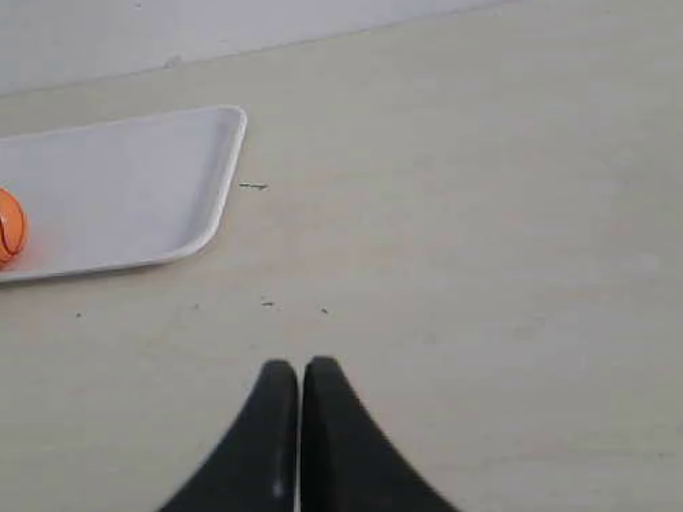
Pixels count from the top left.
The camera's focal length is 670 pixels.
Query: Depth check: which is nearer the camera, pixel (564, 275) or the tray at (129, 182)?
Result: pixel (564, 275)
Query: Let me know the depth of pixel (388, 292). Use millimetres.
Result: 364 millimetres
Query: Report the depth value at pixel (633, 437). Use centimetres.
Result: 27.9 centimetres
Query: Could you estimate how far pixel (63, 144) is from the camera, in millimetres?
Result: 573 millimetres
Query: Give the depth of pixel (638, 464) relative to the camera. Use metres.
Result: 0.271 metres
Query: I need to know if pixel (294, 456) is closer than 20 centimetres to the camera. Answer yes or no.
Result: yes
